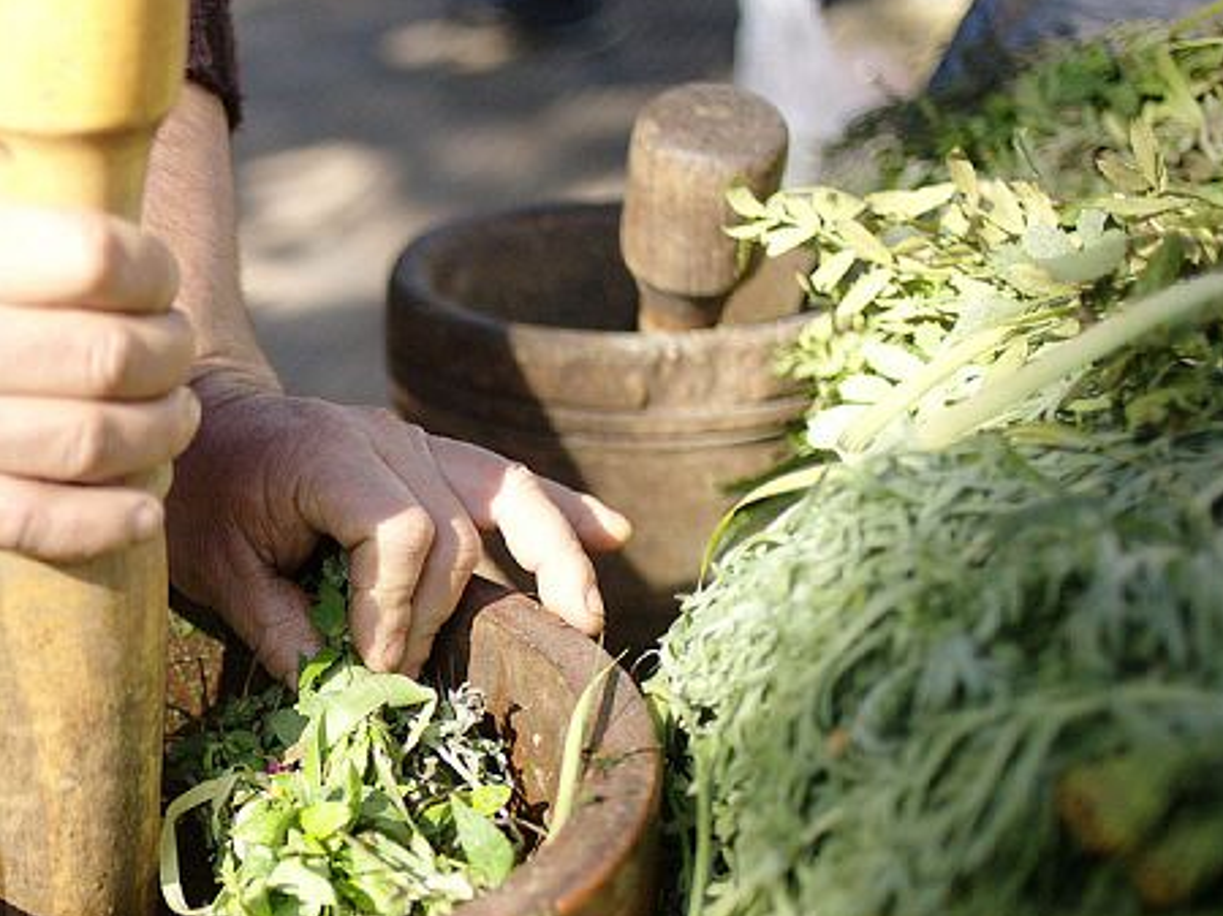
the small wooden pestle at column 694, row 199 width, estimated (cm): 8
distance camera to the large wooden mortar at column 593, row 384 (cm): 182
